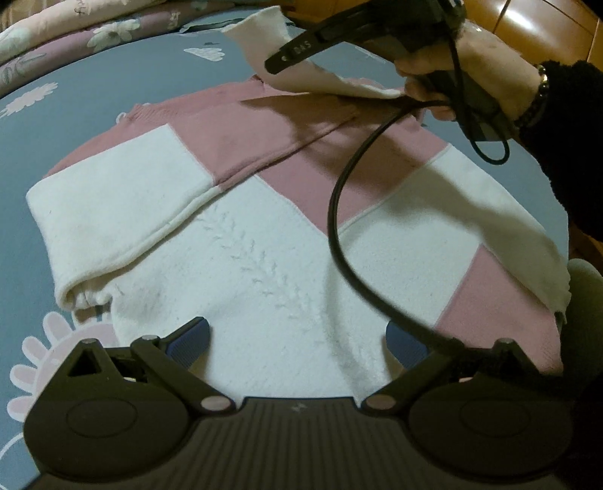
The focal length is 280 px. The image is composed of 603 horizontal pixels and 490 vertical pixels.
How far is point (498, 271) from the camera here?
0.221 meters

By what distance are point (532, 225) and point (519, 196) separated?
7.6 centimetres

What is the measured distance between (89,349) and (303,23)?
1.120 m

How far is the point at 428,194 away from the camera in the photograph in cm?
25.8

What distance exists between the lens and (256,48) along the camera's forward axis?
0.220 meters

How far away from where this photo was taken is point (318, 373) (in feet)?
0.463

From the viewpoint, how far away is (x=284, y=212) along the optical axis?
0.203 m

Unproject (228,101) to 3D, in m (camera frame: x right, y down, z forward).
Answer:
(-0.087, -0.189, 0.303)

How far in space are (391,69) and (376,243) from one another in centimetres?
64.2

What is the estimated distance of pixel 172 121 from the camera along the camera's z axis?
24.6 centimetres

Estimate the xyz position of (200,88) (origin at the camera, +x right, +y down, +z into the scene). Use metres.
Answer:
(-0.138, -0.232, 0.324)

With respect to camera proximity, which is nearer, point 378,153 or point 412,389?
point 412,389

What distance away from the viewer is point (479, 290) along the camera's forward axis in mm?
201

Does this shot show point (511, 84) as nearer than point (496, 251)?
Yes

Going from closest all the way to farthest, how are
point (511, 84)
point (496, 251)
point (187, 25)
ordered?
point (511, 84) < point (496, 251) < point (187, 25)

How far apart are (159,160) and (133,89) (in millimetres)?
234

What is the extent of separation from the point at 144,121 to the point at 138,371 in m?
0.274

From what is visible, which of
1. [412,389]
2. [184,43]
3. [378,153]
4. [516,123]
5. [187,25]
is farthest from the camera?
[187,25]

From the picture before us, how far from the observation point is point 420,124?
0.363 m

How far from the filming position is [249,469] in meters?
0.039

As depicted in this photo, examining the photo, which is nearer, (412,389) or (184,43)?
(412,389)

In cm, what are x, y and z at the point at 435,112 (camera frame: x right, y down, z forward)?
(10.5, -10.9, 17.7)

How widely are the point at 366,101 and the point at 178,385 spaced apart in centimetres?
40.0
